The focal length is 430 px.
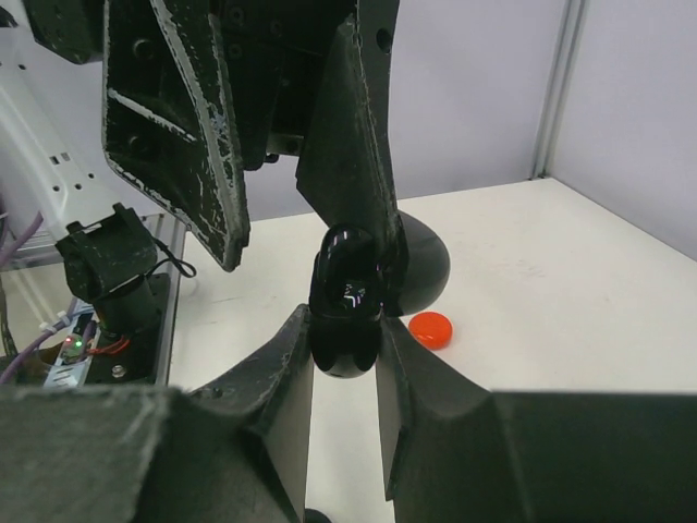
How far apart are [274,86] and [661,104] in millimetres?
689

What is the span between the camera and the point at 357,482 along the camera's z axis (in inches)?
13.60

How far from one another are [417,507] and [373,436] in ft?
1.074

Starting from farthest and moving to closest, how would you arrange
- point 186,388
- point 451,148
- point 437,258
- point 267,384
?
1. point 451,148
2. point 186,388
3. point 437,258
4. point 267,384

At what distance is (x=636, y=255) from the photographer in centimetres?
60.2

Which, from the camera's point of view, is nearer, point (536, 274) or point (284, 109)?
point (284, 109)

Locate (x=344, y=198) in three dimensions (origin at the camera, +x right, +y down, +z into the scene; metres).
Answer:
(-0.002, -0.023, 0.148)

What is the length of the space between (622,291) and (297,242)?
454 millimetres

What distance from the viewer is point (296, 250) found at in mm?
648

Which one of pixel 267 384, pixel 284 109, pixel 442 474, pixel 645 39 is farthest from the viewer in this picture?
pixel 645 39

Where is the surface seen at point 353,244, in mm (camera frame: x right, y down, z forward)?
(1, -6, 130)

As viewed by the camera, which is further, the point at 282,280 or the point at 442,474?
the point at 282,280

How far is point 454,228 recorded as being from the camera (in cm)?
68.5

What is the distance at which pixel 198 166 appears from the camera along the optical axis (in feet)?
0.387

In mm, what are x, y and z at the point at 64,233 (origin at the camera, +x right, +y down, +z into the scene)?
(-273, -29, 402)

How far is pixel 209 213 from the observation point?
11.2cm

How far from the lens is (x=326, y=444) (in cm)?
37.5

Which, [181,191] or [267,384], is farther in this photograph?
[181,191]

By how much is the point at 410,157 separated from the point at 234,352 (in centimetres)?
53.1

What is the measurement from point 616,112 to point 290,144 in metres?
0.721

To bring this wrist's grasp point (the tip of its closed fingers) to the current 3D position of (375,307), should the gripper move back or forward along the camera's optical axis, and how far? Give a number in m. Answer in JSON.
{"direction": "back", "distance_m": 0.023}

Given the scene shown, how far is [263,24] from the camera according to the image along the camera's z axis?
150mm

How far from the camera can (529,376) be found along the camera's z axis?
1.408ft

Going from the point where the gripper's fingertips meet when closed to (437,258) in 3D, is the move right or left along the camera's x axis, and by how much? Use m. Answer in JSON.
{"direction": "right", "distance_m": 0.028}

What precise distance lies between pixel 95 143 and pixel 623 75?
85.6cm

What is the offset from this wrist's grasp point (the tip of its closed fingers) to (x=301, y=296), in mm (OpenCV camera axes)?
(-62, 24, 402)

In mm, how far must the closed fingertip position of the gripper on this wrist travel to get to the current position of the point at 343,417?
278
